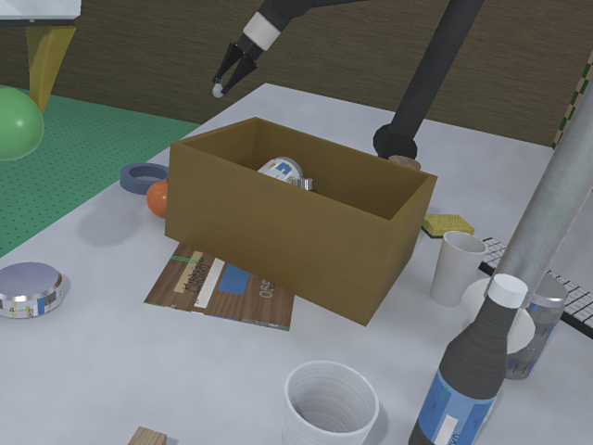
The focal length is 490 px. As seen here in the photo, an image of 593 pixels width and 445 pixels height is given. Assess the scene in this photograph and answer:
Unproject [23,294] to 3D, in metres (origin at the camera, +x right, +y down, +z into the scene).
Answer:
(-0.338, 0.089, 0.610)

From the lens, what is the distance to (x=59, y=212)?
91.90 inches

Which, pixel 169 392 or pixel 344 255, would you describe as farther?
pixel 344 255

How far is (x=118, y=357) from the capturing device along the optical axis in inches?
23.37

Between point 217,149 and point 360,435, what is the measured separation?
1.946ft

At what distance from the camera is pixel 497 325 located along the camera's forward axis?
1.485 ft

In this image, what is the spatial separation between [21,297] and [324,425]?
0.398 meters

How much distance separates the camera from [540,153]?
6.053 ft

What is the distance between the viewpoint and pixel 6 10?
15.07 inches

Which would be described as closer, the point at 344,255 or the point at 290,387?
the point at 290,387

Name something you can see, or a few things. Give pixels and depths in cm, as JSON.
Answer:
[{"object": "can", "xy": [29, 289], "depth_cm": 62.0}, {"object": "cup", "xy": [456, 267], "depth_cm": 77.6}, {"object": "sponge", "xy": [444, 224], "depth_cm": 104.7}]

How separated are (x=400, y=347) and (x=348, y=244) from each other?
166 millimetres

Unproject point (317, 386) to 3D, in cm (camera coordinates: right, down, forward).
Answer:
(2.1, 16.5, 49.8)

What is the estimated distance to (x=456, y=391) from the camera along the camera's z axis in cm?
48.0

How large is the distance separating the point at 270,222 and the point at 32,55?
0.390 meters

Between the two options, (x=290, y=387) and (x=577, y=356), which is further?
(x=577, y=356)

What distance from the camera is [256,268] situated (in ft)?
2.587

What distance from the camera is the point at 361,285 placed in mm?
709
